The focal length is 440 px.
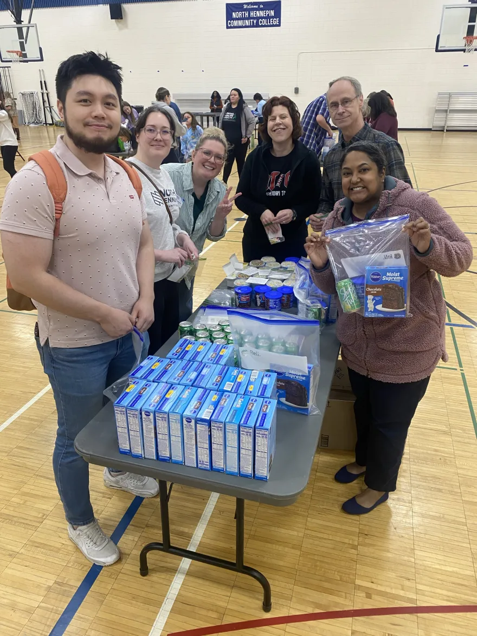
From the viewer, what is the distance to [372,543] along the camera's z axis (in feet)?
7.02

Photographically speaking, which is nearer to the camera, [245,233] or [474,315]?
[245,233]

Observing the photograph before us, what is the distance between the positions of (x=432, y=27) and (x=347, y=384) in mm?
16701

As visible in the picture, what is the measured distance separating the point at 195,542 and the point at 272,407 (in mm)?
1147

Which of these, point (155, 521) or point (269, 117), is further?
point (269, 117)

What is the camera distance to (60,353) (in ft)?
5.48

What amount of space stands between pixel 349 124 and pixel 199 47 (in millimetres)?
16721

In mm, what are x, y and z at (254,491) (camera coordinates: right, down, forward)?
(49, 530, 1341)

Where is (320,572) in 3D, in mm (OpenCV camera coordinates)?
(370, 1154, 1987)

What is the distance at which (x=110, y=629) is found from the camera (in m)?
1.77

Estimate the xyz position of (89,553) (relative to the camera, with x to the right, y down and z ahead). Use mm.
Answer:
(-689, 1092, 2031)

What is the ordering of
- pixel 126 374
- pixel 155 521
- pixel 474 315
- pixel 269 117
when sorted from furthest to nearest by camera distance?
pixel 474 315
pixel 269 117
pixel 155 521
pixel 126 374

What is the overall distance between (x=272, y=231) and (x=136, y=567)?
6.81ft

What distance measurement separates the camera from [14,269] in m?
1.43

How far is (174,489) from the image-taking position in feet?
8.21

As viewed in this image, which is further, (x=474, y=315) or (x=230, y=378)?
(x=474, y=315)

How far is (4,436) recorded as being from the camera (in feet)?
9.34

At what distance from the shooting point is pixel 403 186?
1771 millimetres

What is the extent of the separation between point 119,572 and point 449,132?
1890 cm

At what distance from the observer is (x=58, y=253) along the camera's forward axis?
59.4 inches

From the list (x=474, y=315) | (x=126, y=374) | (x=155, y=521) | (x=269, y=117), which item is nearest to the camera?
(x=126, y=374)

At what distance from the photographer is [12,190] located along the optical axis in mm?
1377

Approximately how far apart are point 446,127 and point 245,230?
1665 cm
